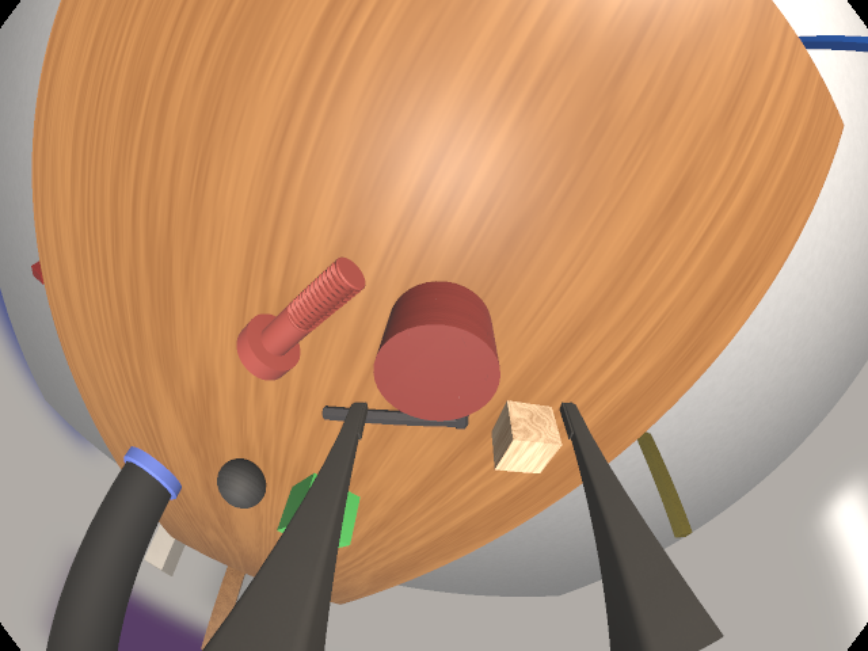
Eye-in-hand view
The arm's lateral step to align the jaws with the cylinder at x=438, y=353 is 0.4 inches left.
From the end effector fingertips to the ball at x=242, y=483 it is 7.7 inches.
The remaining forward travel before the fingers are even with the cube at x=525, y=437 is 0.3 inches.
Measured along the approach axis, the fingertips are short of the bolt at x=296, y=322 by 0.6 inches.
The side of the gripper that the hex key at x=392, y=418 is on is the left.
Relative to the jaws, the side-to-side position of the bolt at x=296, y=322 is 2.7 inches left.
